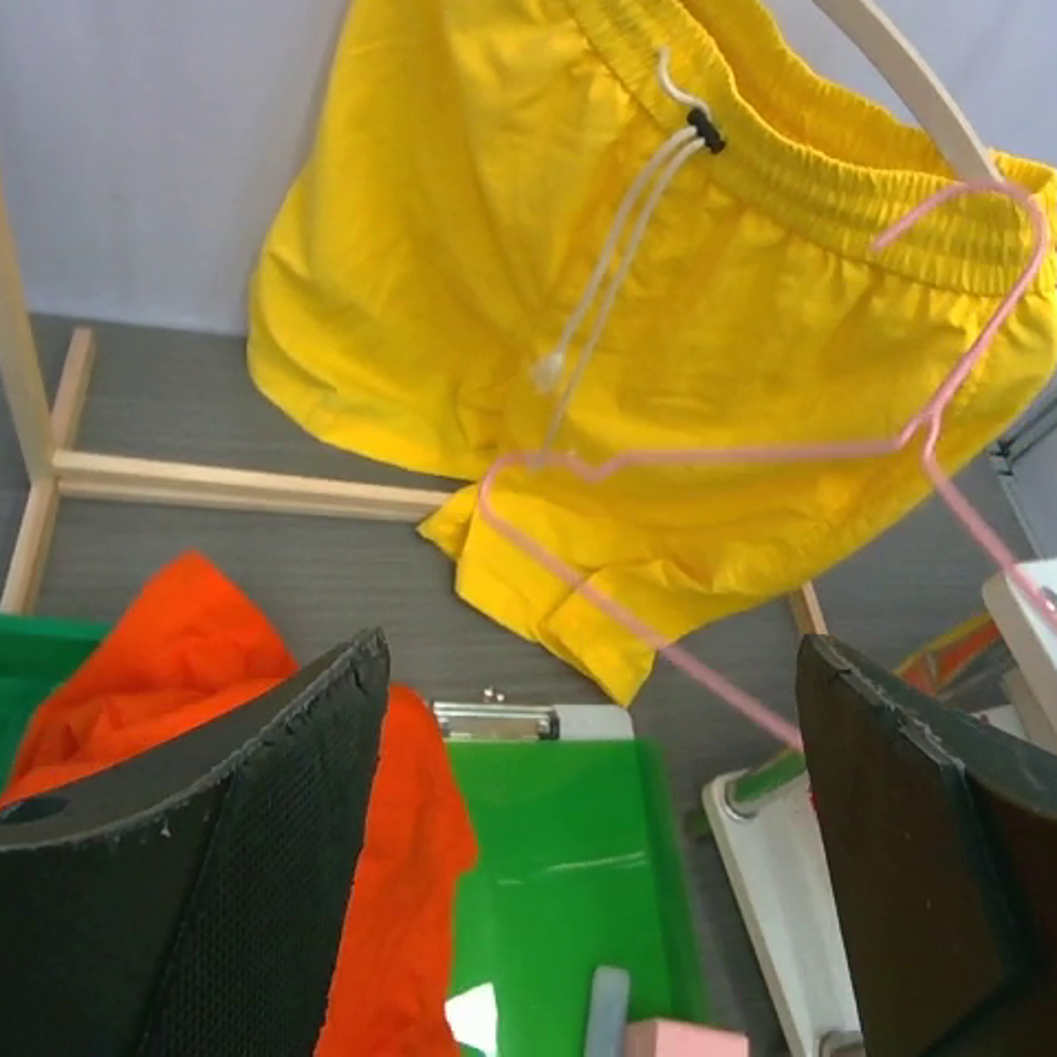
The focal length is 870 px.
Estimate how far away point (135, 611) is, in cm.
47.8
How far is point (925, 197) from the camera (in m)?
0.394
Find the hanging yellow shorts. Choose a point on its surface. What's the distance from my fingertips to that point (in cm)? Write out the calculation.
Where the fingertips would meet: pixel (601, 639), depth ≈ 14.9 cm
Hanging yellow shorts: pixel (465, 265), depth ≈ 59.7 cm
Ahead = object depth − fingertip depth = 59.7 − 14.9 = 44.8 cm
Right of the fingertips ≈ -10.4 cm
Down from the fingertips ≈ -20.4 cm
Straight-line distance = √(ahead² + right² + down²) = √(44.8² + (-10.4)² + (-20.4)²) = 50.3 cm
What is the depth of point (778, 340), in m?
0.476
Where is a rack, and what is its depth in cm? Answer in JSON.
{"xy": [245, 483], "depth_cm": 61.1}
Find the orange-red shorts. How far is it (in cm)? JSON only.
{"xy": [179, 683], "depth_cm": 48.5}
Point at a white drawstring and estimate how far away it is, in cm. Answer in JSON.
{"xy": [644, 214], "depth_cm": 45.5}
